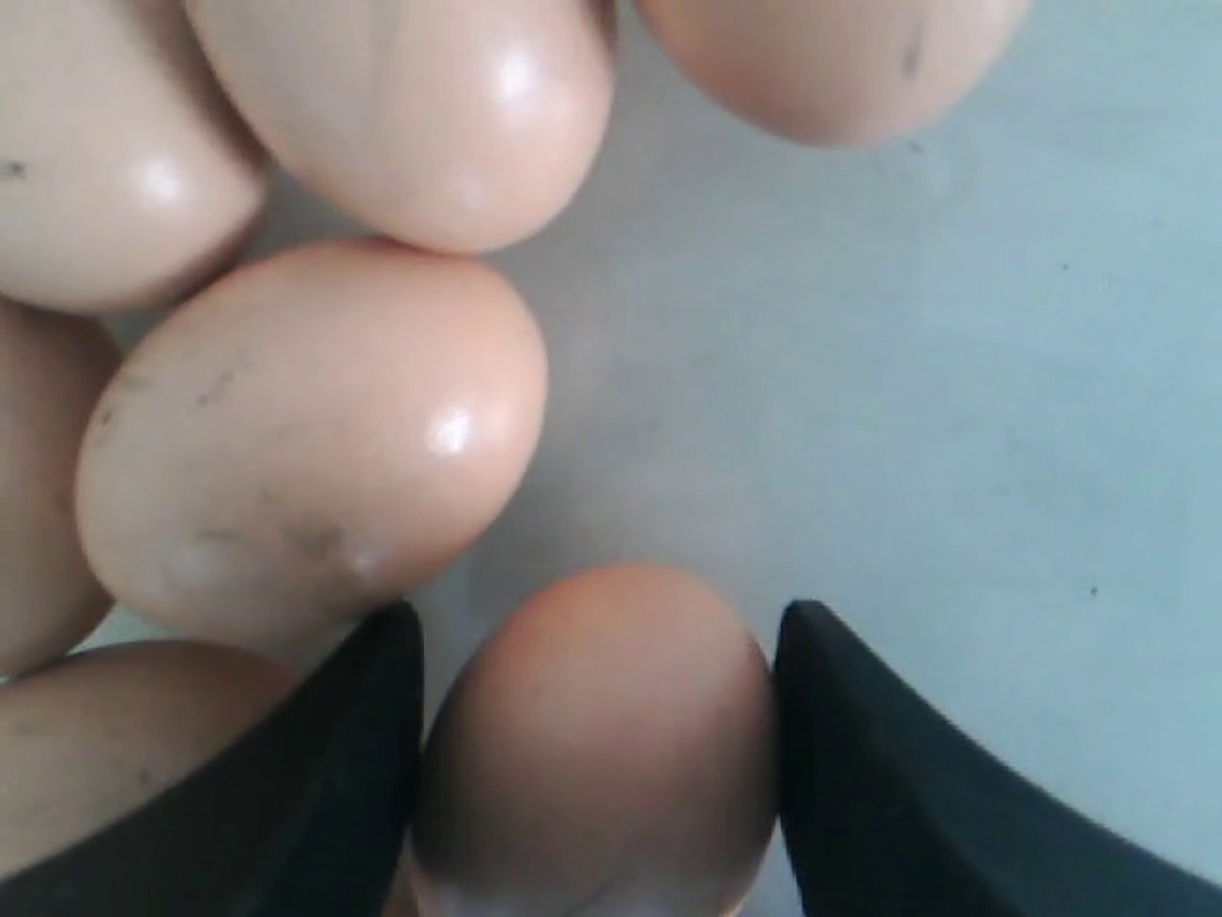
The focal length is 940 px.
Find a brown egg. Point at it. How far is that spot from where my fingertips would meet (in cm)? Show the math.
Where the fingertips would meet: pixel (604, 669), depth ≈ 12.0 cm
Brown egg: pixel (325, 425), depth ≈ 8.9 cm
Ahead = object depth - fingertip depth = 8.9 - 12.0 = -3.1 cm
Right of the fingertips ≈ -2.6 cm
Down from the fingertips ≈ -3.1 cm
Distance = √(ahead² + right² + down²) = √((-3.1)² + (-2.6)² + (-3.1)²) = 5.1 cm
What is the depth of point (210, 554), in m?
0.091
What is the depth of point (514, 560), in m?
0.141
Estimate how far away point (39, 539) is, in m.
0.103
